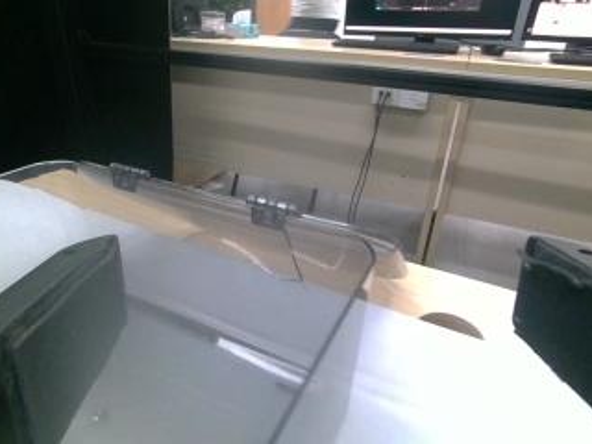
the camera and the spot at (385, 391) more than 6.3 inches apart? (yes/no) yes
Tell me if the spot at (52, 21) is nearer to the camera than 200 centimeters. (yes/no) yes
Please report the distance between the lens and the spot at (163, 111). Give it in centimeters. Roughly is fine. The depth is 124 centimeters.
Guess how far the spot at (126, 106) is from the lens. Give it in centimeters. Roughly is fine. 128 centimeters, roughly.
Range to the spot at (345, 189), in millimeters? It's 1482 millimeters away.
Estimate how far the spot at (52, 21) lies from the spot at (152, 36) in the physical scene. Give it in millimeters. 314 millimeters
